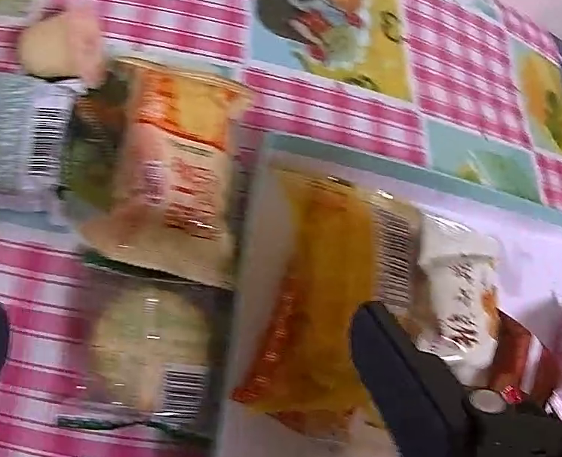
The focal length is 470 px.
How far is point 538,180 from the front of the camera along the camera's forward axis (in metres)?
0.320

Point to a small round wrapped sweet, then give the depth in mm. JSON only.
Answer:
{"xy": [59, 43], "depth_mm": 181}

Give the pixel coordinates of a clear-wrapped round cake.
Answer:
(149, 341)

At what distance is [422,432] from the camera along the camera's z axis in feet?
0.280

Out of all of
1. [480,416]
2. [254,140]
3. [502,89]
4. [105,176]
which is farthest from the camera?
[502,89]

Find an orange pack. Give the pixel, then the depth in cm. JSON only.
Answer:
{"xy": [179, 160], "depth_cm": 18.2}

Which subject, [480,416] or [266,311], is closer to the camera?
[480,416]

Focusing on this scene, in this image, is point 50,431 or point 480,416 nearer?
point 480,416

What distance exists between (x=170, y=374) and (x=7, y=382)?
6.9 centimetres

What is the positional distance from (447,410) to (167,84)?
167 mm

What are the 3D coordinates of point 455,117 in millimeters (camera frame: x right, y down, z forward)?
(125, -73, 303)

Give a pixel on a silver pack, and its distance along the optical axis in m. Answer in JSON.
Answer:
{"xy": [2, 137], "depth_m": 0.164}

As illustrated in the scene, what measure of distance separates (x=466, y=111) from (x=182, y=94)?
0.217m

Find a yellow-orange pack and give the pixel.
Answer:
(323, 288)

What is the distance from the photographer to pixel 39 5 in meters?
0.215

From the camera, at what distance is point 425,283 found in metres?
0.227

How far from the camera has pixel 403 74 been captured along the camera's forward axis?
0.296 meters

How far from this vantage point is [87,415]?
167 mm

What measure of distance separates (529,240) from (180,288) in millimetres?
241

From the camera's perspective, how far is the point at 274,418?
0.631 ft

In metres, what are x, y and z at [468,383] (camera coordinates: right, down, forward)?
(0.105, 0.085, 0.230)

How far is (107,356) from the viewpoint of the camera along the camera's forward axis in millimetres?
157
